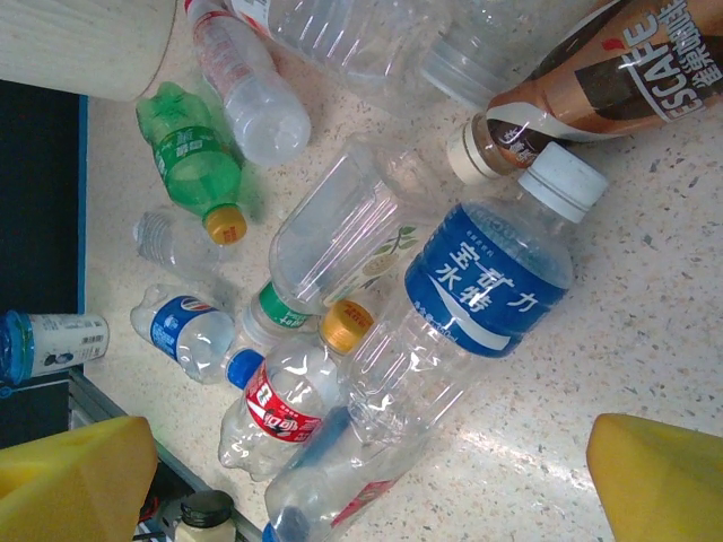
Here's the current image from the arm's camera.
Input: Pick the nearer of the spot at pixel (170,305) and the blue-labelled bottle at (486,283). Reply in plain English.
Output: The blue-labelled bottle at (486,283) is closest.
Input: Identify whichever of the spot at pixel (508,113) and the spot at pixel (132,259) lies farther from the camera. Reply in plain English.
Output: Probably the spot at pixel (132,259).
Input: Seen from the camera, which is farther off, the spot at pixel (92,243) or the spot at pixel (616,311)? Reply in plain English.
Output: The more distant is the spot at pixel (92,243).
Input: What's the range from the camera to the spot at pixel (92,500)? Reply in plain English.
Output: Its depth is about 7.3 cm.
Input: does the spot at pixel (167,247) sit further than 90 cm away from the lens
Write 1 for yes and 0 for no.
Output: 0
